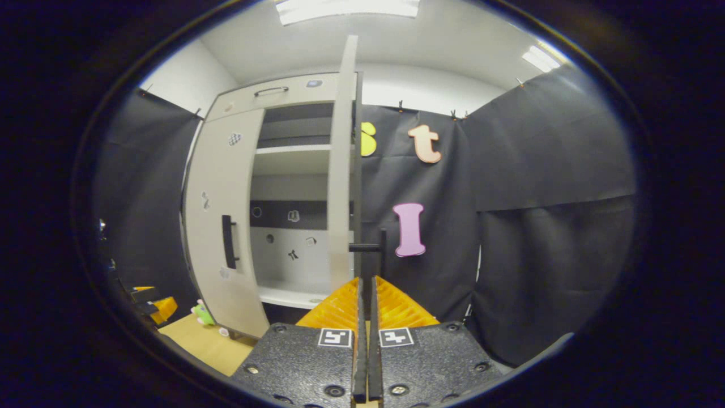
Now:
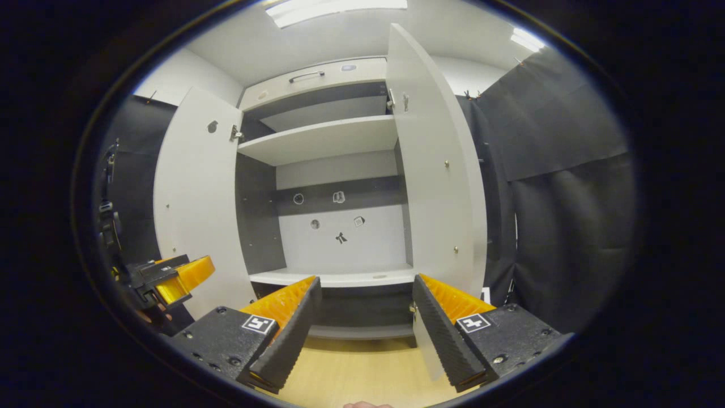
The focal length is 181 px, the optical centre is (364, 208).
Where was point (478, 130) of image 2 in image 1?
[456, 154]
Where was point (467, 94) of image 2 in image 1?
[453, 114]
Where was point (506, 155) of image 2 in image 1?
[481, 183]
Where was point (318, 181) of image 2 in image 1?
[275, 197]
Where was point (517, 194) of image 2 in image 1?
[486, 225]
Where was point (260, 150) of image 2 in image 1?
hidden
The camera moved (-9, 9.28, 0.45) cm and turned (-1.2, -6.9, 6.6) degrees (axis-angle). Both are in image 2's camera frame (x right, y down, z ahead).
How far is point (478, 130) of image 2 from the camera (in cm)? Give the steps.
Same point in image 1: (456, 154)
Lens distortion: too large to triangulate
Depth ~ 86.4 cm
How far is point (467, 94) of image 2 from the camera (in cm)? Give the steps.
Same point in image 1: (453, 114)
Lens distortion: too large to triangulate
Depth ~ 88.3 cm
